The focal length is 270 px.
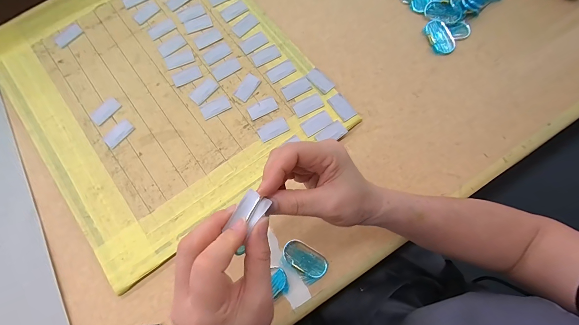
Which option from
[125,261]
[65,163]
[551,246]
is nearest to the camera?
[551,246]

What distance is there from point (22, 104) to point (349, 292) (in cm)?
56.2

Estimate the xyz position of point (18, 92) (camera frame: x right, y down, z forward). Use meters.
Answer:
(-0.403, -0.104, 0.400)

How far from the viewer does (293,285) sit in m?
0.332

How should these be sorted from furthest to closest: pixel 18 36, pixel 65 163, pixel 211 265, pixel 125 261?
pixel 18 36 > pixel 65 163 > pixel 125 261 > pixel 211 265

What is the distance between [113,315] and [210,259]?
0.248 metres

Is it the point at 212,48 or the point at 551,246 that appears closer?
the point at 551,246

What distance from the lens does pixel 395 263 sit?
0.500m

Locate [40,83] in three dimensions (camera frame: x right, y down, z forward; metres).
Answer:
(-0.373, -0.119, 0.403)

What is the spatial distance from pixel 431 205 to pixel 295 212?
0.161m

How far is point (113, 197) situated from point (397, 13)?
20.41 inches

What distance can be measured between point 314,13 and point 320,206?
352mm

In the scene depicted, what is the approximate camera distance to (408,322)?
27.3 centimetres

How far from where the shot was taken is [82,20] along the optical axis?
0.431 meters

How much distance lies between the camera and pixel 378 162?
0.372m

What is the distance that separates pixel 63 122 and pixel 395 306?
0.542 metres

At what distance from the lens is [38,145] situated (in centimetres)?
38.1

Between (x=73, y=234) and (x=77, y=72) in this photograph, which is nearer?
(x=73, y=234)

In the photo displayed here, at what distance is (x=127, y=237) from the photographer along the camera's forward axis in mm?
348

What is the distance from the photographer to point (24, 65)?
1.344ft

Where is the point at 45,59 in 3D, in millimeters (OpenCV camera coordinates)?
(-374, -157, 413)

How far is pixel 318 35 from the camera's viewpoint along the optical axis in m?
0.432

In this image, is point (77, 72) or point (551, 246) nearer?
point (551, 246)
